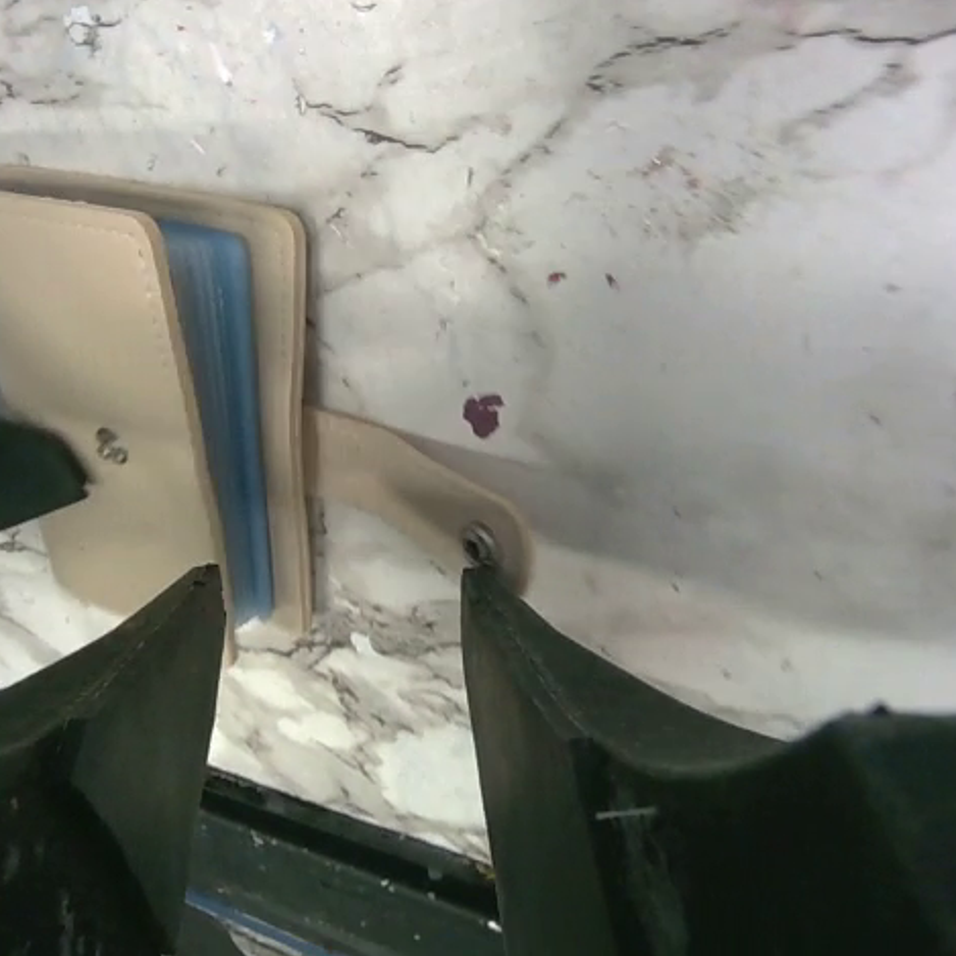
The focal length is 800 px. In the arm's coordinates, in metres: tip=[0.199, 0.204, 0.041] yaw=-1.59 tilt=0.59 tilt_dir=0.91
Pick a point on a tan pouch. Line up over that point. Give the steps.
Tan pouch: at (64, 251)
Going straight down, the gripper lands at: (408, 512)
Offset right in the image ≈ -0.056 m
Offset up in the image ≈ 0.056 m
Image right, in the arm's axes = (cos(yaw), sin(yaw)) = (cos(-1.59), sin(-1.59)) = (-0.019, -1.000)
Image up, in the arm's axes = (-sin(yaw), cos(yaw)) = (1.000, -0.019)
Move = offset right * image right + offset up * image up = -0.056 * (-0.019, -1.000) + 0.056 * (1.000, -0.019) = (0.057, 0.055) m
Target = tip + move = (0.199, 0.204) + (0.057, 0.055) = (0.256, 0.259) m
Distance to move = sqrt(0.057^2 + 0.055^2) = 0.079 m
Lined up to begin with (within 0.02 m)? 0.079 >= 0.02, so no
